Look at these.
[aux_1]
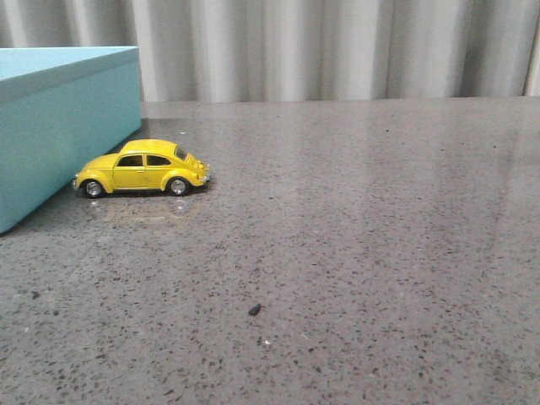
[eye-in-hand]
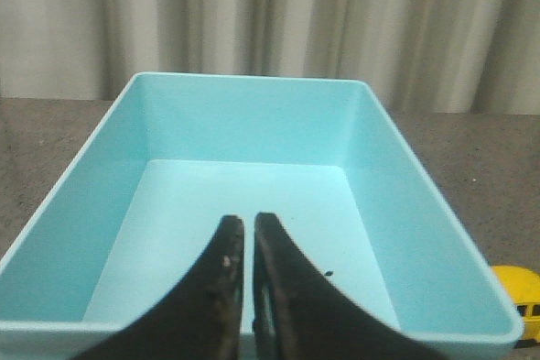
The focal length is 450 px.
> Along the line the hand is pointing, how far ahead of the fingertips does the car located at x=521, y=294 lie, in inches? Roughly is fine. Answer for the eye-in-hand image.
6
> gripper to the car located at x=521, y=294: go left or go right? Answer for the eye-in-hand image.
right
